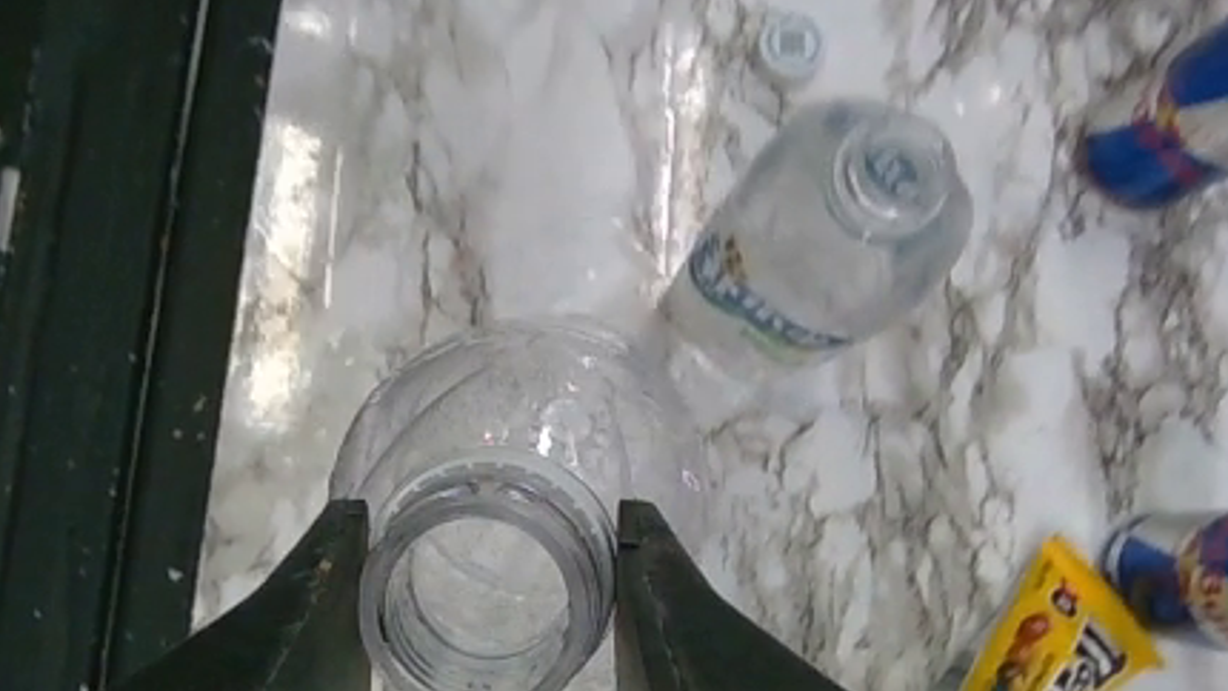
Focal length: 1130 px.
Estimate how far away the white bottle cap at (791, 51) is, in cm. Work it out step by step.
Actual size ≈ 3.2 cm
Opposite edges: (791, 12), (791, 84)
Size in pixels = 84 - 12 = 72 px
Depth = focal length * actual size / size in pixels = 1130 * 3.2 / 72 = 50.2 cm
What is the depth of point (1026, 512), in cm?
46.9
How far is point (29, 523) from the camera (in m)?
0.460
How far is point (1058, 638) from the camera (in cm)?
43.2
